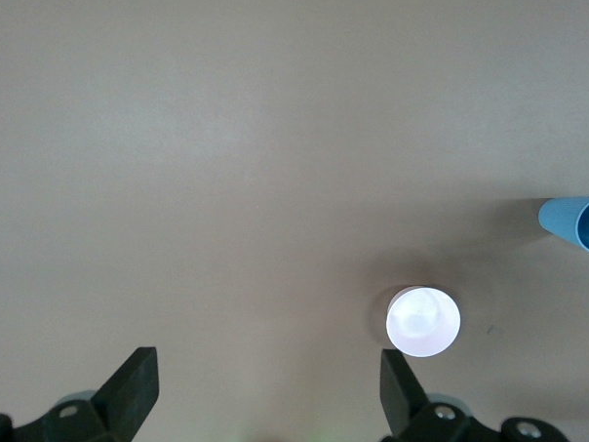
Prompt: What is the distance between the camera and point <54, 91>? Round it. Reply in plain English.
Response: Its depth is about 0.61 m.

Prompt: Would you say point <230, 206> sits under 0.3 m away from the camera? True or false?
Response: False.

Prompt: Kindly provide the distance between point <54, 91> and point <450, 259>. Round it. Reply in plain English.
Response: My estimate is 0.71 m.

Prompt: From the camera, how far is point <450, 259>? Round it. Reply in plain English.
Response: 0.63 m from the camera.

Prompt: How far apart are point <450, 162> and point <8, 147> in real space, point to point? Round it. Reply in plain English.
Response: Somewhere around 0.73 m.

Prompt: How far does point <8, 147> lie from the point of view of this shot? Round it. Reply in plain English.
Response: That's 0.63 m.

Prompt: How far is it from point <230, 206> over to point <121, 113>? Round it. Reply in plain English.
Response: Just about 0.23 m.

